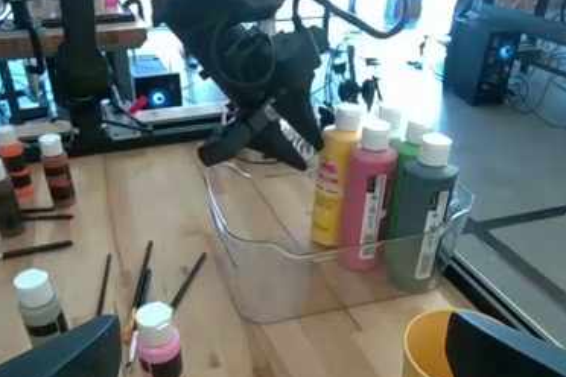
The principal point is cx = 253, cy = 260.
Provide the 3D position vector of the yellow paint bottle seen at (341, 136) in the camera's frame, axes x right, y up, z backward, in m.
[0.096, 0.126, -0.521]

